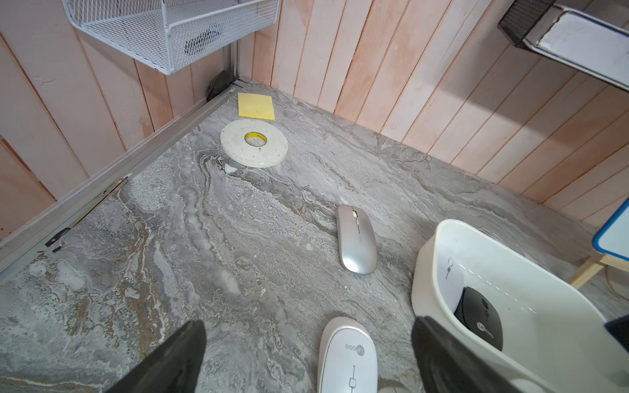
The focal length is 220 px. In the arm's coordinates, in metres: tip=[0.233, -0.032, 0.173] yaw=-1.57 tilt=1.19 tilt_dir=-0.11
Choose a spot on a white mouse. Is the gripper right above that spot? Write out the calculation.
White mouse: at (348, 359)
Going straight down, the gripper lands at: (266, 369)
Error right in the image ≈ 0.075 m
Error up in the image ≈ 0.005 m
Image right, in the arm's axes = (cos(yaw), sin(yaw)) = (cos(-1.57), sin(-1.57)) = (0.001, -1.000)
Image up, in the arm's axes = (-sin(yaw), cos(yaw)) = (1.000, 0.001)
Move = error right × image right + error up × image up = 0.075 × (0.001, -1.000) + 0.005 × (1.000, 0.001) = (0.005, -0.075) m
Target = tip + move = (0.233, -0.032) + (0.005, -0.075) = (0.238, -0.107) m
Distance to move = √(0.005² + (-0.075)²) = 0.075 m
Lined up (within 0.02 m)? 0.075 ≥ 0.02, so no
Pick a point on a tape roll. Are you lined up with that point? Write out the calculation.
Tape roll: at (254, 142)
Going straight down, the gripper lands at: (266, 369)
Error right in the image ≈ -0.061 m
Error up in the image ≈ 0.324 m
Image right, in the arm's axes = (cos(yaw), sin(yaw)) = (cos(-1.57), sin(-1.57)) = (0.001, -1.000)
Image up, in the arm's axes = (-sin(yaw), cos(yaw)) = (1.000, 0.001)
Move = error right × image right + error up × image up = -0.061 × (0.001, -1.000) + 0.324 × (1.000, 0.001) = (0.324, 0.061) m
Target = tip + move = (0.233, -0.032) + (0.324, 0.061) = (0.557, 0.029) m
Distance to move = √(0.324² + 0.061²) = 0.330 m
Lined up (within 0.02 m)? 0.330 ≥ 0.02, so no
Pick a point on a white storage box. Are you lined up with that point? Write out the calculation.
White storage box: at (560, 349)
Going straight down, the gripper lands at: (266, 369)
Error right in the image ≈ 0.409 m
Error up in the image ≈ 0.027 m
Image right, in the arm's axes = (cos(yaw), sin(yaw)) = (cos(-1.57), sin(-1.57)) = (0.001, -1.000)
Image up, in the arm's axes = (-sin(yaw), cos(yaw)) = (1.000, 0.001)
Move = error right × image right + error up × image up = 0.409 × (0.001, -1.000) + 0.027 × (1.000, 0.001) = (0.027, -0.409) m
Target = tip + move = (0.233, -0.032) + (0.027, -0.409) = (0.260, -0.441) m
Distance to move = √(0.027² + (-0.409)²) = 0.410 m
Lined up (within 0.02 m)? 0.410 ≥ 0.02, so no
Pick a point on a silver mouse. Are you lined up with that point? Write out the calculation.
Silver mouse: at (357, 238)
Going straight down, the gripper lands at: (266, 369)
Error right in the image ≈ 0.108 m
Error up in the image ≈ 0.140 m
Image right, in the arm's axes = (cos(yaw), sin(yaw)) = (cos(-1.57), sin(-1.57)) = (0.001, -1.000)
Image up, in the arm's axes = (-sin(yaw), cos(yaw)) = (1.000, 0.001)
Move = error right × image right + error up × image up = 0.108 × (0.001, -1.000) + 0.140 × (1.000, 0.001) = (0.140, -0.108) m
Target = tip + move = (0.233, -0.032) + (0.140, -0.108) = (0.373, -0.140) m
Distance to move = √(0.140² + (-0.108)²) = 0.177 m
Lined up (within 0.02 m)? 0.177 ≥ 0.02, so no
